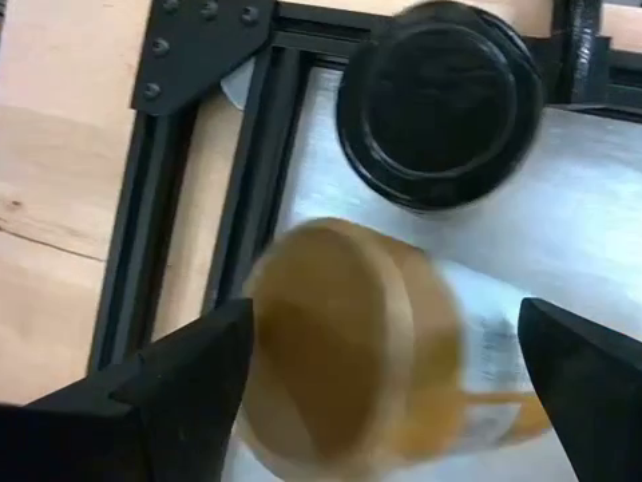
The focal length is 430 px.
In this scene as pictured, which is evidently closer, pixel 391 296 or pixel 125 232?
pixel 391 296

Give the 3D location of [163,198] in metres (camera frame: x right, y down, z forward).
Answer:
(-0.076, -0.021, 0.218)

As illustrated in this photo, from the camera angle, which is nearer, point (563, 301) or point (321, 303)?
point (321, 303)

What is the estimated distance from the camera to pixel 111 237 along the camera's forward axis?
0.219 meters

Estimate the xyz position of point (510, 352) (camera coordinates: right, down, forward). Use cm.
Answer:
(5.4, 3.2, 11.9)

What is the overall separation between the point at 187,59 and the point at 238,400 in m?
0.163

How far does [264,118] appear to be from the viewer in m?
0.197

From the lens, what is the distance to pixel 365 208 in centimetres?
20.3

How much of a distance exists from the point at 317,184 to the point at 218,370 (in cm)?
13.7

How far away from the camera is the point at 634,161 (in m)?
0.173

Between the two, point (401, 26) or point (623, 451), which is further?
point (401, 26)

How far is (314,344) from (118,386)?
46 mm

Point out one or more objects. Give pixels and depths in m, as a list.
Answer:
- tan-topped spice jar (349, 350): 0.096 m
- black-lidded jar (442, 99): 0.090 m

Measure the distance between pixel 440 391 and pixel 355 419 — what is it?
0.022 metres

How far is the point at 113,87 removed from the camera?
23.8cm

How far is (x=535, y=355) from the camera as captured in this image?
0.310 ft

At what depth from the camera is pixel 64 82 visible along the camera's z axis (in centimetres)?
24.7

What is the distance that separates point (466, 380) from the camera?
106mm
